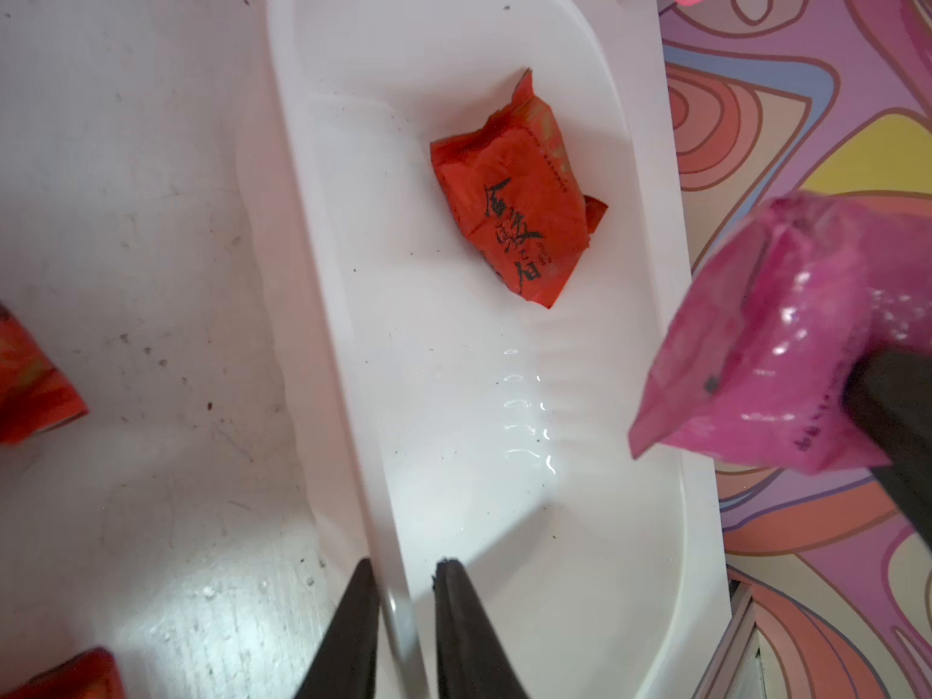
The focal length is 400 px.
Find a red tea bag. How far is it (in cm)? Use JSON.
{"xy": [522, 211], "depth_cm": 18.8}
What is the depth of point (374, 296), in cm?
16.3
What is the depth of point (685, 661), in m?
0.339
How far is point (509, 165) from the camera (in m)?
0.182
